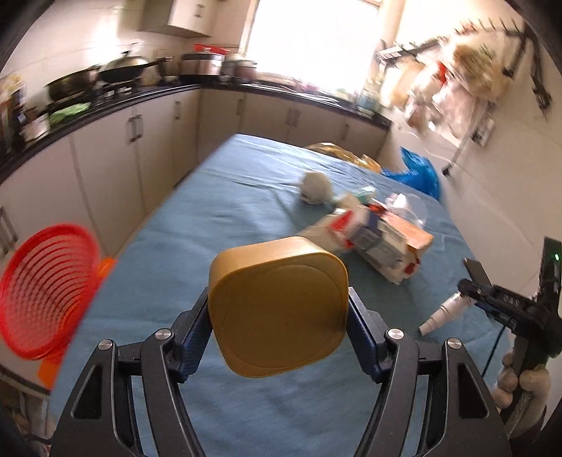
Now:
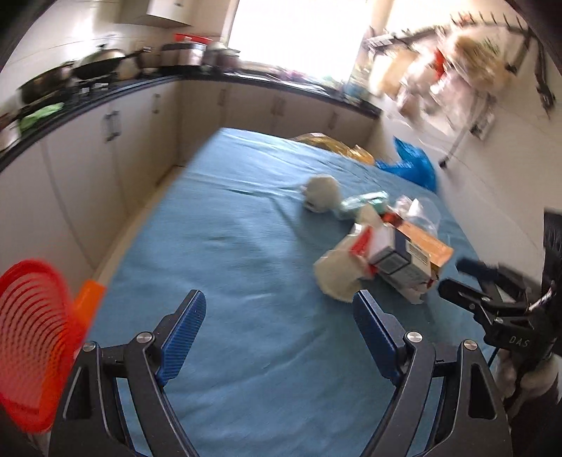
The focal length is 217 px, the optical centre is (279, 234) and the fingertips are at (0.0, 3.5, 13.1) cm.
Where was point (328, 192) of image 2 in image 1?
[320, 186]
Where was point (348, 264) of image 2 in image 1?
[326, 238]
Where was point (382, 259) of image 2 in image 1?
[358, 236]
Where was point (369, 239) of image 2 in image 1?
[347, 220]
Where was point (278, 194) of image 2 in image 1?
[278, 188]
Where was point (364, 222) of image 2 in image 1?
[345, 207]
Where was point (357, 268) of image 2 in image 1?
[334, 241]
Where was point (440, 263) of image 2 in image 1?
[418, 246]
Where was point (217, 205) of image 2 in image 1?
[224, 193]
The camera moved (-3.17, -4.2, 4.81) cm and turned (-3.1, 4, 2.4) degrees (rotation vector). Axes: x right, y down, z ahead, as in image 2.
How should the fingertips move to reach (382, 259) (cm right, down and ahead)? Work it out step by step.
In image 1: (358, 236)
Lens distortion: too large to triangulate
Depth ≈ 20.3 cm
Right of the camera ≈ 10.5 cm
Down from the camera ≈ 2.6 cm
From the fingertips = (right, down, depth) − fingertips = (10.5, 2.6, 20.3) − (0.0, 3.5, 13.1) = (10.5, -0.9, 7.2) cm
Between the fingers? no
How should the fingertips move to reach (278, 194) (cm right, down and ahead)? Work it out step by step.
In image 1: (278, 188)
Lens distortion: small
Without the rotation = (278, 188) rotated by (3.1, -4, -2.4) degrees = (260, 176)
Disparity in x = 260 − 278 = -18 px
Pixels from centre = 260 − 279 = -19 px
Depth = (focal length × move right − pixels from centre × move ahead) ÷ disparity = (217 × (-3.17) − (-19) × 4.81) ÷ (-18) = (-687.89 − (-91.39)) ÷ (-18) = -596.5 ÷ (-18) = 33.1 cm
Right of the camera = (x − centre x) × depth ÷ focal length = (278 − 279) × 33.1 ÷ 217 = -0.2 cm
Down from the camera = (y − centre y) × depth ÷ focal length = (194 − 234) × 33.1 ÷ 217 = -6.1 cm
From the fingertips = (right, down, depth) − fingertips = (-0.2, -6.1, 33.1) − (0.0, 3.5, 13.1) = (-0.2, -9.6, 20.0) cm
Between the fingers? no
